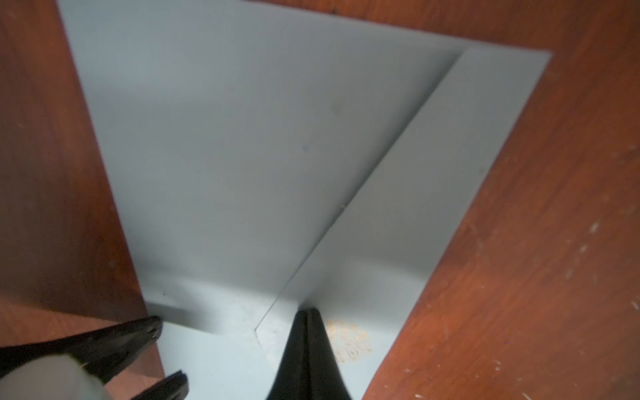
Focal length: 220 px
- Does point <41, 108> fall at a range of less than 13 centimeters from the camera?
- yep
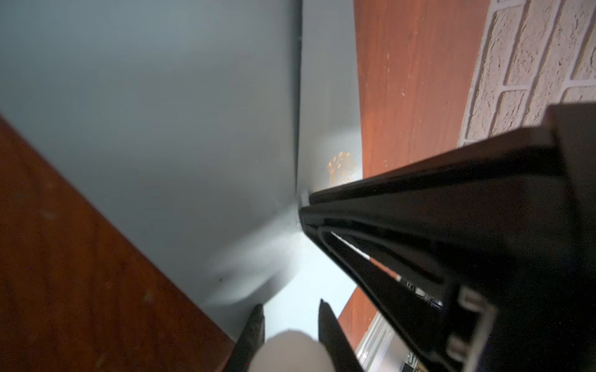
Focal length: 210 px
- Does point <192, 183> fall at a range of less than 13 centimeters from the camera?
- yep
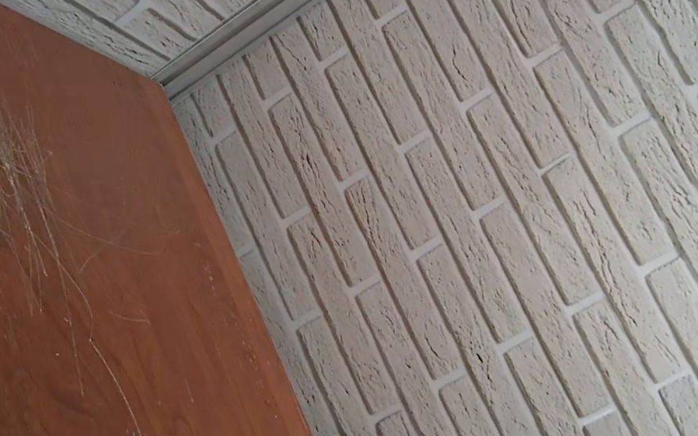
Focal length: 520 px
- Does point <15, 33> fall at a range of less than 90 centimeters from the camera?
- yep
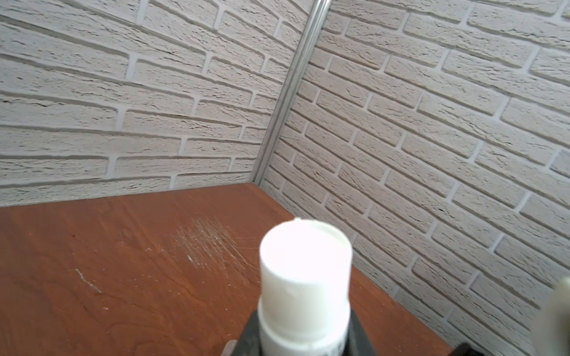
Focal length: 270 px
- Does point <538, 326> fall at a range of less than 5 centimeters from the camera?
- nope
